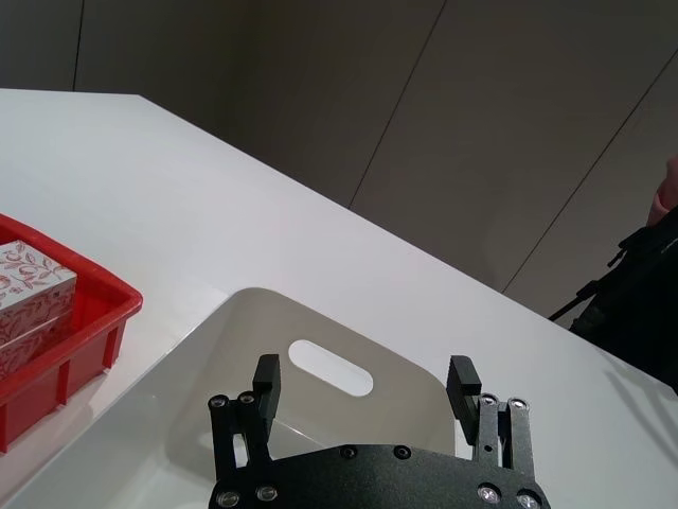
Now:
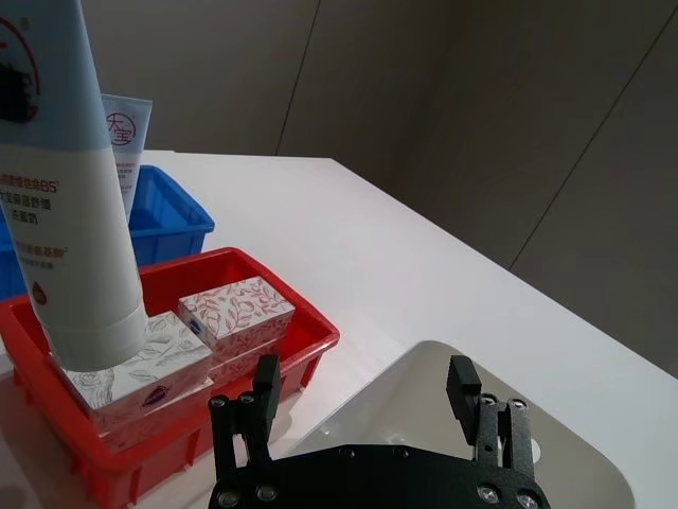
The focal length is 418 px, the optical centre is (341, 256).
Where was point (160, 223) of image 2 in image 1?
out of view
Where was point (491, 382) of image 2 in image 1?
[316, 320]
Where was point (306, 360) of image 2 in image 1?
[98, 336]
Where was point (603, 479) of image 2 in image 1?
[426, 390]
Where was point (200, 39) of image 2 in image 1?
out of view
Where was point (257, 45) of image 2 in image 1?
out of view
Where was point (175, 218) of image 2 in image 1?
out of view
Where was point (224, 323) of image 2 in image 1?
out of view
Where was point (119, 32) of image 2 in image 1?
out of view
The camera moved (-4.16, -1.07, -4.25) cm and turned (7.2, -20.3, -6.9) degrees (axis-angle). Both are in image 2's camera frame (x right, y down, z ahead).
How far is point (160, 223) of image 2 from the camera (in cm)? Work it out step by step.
Match in image 1: out of view, so can't triangulate
Estimated depth: about 60.2 cm
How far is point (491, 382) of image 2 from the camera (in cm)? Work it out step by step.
Match in image 1: (316, 320)
Lens distortion: small
Corrected for the turn = (316, 320) rotated by (-7.2, 20.3, 6.9) degrees = (457, 385)
Shift in x = 457 - 491 = -34 px
Pixels from centre = 457 - 341 = 116 px
Depth = (focal length * move right - pixels from centre * move ahead) / shift = (418 * (-4.16) - 116 * (-4.25)) / (-34) = (-1738.88 - (-493)) / (-34) = -1245.88 / (-34) = 36.6 cm
